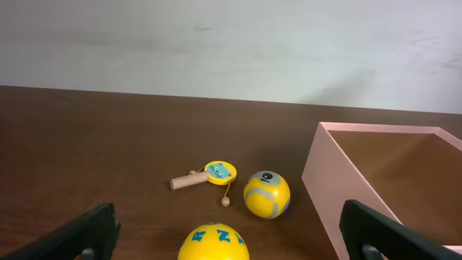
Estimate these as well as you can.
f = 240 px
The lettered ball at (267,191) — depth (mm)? The camera is 273 mm from the lettered ball at (267,191).
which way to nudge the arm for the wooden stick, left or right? Left, as far as I can tell.
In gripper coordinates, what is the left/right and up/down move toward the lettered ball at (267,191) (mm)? The sideways and vertical offset from the gripper's axis to the lettered ball at (267,191) is 42 mm right and 112 mm down.
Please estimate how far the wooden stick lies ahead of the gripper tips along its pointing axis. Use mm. 190 mm or so.
